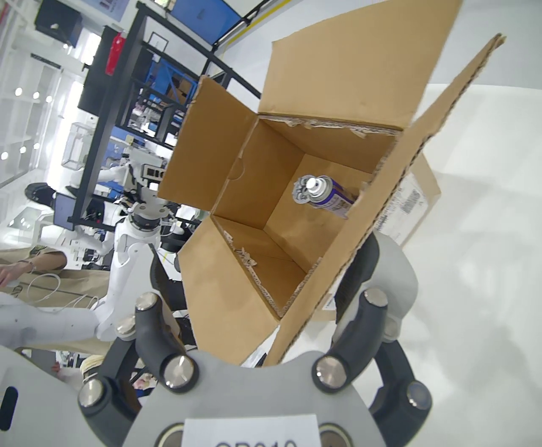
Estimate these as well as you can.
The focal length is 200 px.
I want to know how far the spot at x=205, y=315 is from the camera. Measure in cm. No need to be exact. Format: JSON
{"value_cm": 31}
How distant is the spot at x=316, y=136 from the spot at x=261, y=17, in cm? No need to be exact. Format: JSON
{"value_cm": 345}
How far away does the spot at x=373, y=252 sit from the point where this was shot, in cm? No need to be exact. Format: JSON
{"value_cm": 8}
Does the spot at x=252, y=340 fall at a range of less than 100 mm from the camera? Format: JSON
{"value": false}
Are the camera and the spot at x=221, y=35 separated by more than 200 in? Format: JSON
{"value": false}
